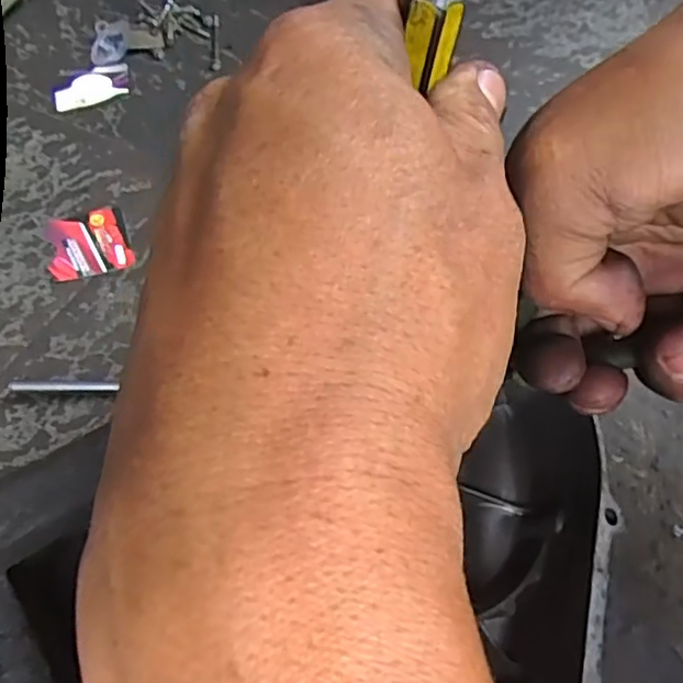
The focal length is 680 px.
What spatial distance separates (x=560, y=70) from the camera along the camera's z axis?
0.671 m

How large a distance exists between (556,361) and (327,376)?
139mm

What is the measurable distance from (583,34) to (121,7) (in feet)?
1.604

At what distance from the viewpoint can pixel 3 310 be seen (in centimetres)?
50.7

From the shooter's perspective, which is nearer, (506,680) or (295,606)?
(295,606)

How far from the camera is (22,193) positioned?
1.890 feet

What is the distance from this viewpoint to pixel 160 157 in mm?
606

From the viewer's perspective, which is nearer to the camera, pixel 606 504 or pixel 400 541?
pixel 400 541

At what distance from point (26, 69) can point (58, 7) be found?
10.4 cm

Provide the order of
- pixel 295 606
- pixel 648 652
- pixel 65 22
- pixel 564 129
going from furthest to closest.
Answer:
pixel 65 22
pixel 648 652
pixel 564 129
pixel 295 606

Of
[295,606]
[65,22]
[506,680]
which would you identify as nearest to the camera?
[295,606]

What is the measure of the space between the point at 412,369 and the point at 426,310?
1.1 centimetres

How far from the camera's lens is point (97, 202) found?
57.2 centimetres

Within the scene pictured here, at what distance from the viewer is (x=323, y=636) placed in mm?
75

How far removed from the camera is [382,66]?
11.9 cm

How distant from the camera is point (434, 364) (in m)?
0.097

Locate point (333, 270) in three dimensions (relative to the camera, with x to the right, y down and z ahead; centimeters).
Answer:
(-0.1, -1.0, 9.8)

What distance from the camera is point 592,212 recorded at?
167 millimetres

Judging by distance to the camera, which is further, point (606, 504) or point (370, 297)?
point (606, 504)

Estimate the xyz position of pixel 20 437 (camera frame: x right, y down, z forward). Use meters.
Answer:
(-0.214, 0.064, 0.450)

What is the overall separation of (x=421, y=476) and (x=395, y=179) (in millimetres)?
46

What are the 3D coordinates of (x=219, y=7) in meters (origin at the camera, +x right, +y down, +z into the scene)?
(-0.133, -0.362, 0.733)
